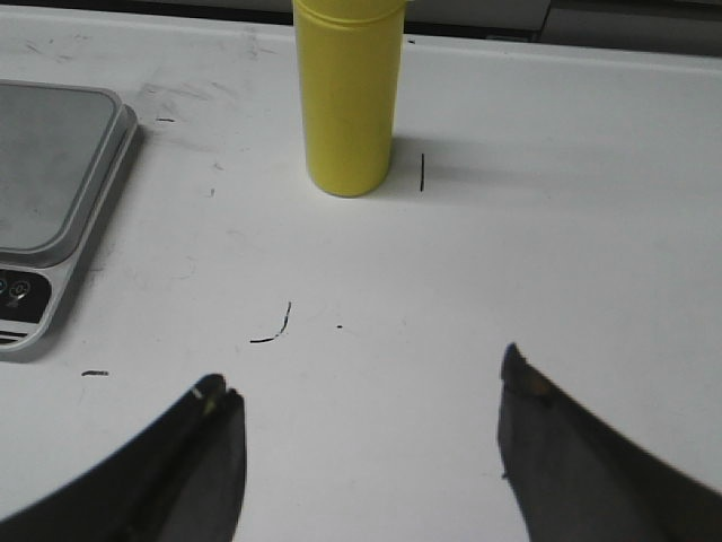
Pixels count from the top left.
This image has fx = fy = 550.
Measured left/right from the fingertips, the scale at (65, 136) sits 8 inches left.
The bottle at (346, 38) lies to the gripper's left.
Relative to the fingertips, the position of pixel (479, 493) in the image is lower.
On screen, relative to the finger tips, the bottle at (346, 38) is higher.
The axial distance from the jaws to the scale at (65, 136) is 11 inches.
